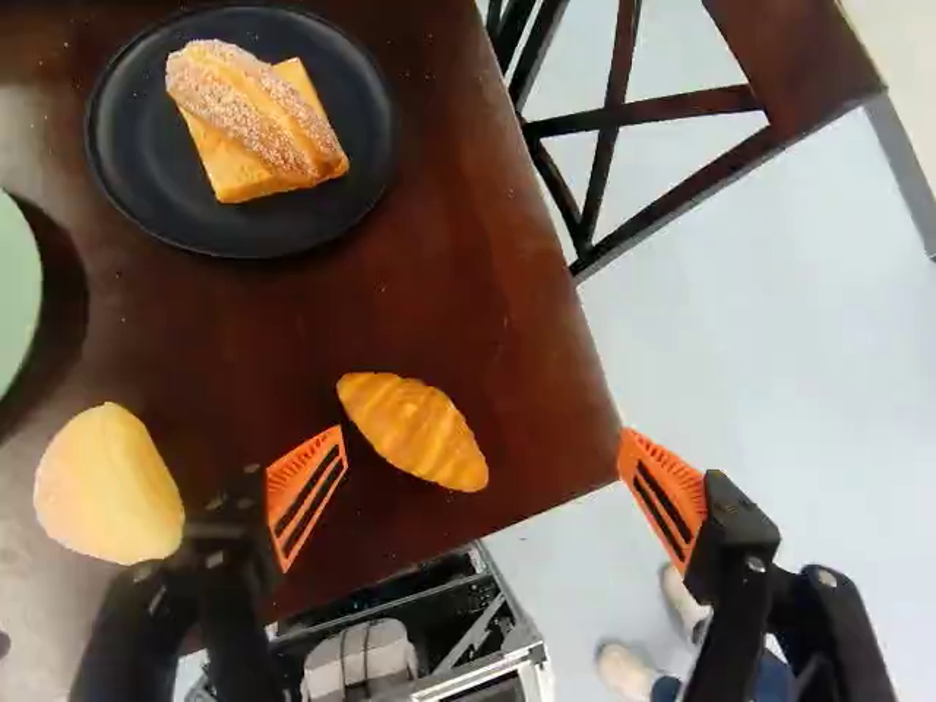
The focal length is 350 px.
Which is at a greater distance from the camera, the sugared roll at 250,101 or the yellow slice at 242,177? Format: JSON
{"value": "yellow slice"}

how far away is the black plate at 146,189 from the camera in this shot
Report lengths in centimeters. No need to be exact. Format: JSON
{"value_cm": 28}

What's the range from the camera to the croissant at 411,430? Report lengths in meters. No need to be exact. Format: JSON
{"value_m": 0.26}

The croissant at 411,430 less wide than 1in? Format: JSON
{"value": false}

